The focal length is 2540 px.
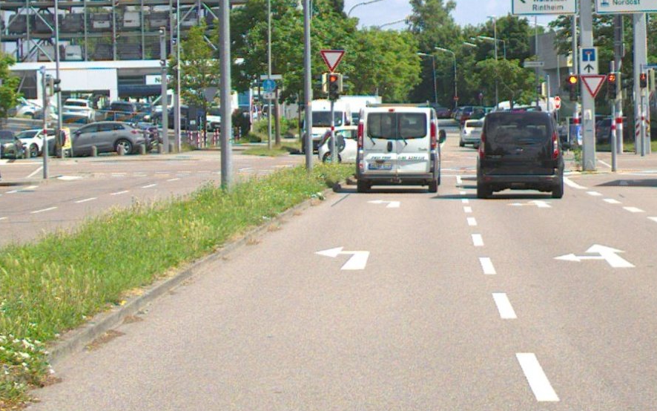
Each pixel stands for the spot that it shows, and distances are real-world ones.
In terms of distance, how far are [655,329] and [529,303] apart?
289 cm

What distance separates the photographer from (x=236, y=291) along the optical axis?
2368 cm

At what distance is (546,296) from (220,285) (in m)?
3.47

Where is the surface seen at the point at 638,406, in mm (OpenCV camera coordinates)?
(1690, 1086, 13835)

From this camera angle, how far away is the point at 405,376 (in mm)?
15436

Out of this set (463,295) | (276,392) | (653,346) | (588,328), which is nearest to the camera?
(276,392)

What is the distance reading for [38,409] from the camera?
44.7 ft

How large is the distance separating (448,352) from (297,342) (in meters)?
1.35

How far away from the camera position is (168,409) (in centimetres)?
1365

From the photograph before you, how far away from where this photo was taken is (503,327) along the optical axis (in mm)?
19024

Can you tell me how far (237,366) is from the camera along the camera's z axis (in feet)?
53.5

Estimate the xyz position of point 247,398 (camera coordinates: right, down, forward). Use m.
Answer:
(-0.45, 1.07, 14.18)

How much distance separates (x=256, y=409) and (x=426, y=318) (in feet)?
21.2

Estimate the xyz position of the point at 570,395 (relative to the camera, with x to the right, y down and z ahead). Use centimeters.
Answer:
(138, 108, 1447)

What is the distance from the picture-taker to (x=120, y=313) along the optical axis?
19.0 meters

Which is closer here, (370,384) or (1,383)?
(1,383)

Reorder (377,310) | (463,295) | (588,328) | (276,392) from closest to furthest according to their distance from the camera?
(276,392) → (588,328) → (377,310) → (463,295)

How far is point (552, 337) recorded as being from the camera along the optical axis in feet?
59.3

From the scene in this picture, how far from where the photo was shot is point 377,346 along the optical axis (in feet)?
57.5

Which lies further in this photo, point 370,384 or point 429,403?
point 370,384

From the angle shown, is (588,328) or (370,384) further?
(588,328)

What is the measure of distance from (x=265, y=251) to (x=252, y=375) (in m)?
15.1

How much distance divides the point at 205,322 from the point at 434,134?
3803 centimetres
